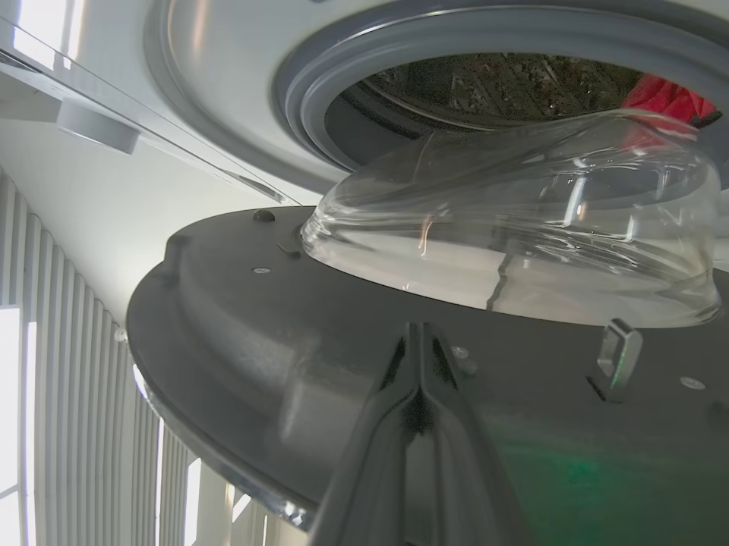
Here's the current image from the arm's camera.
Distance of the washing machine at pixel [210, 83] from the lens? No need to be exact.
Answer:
0.19 m
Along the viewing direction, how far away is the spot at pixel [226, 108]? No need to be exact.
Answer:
0.22 m
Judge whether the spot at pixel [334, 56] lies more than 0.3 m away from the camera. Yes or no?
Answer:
no
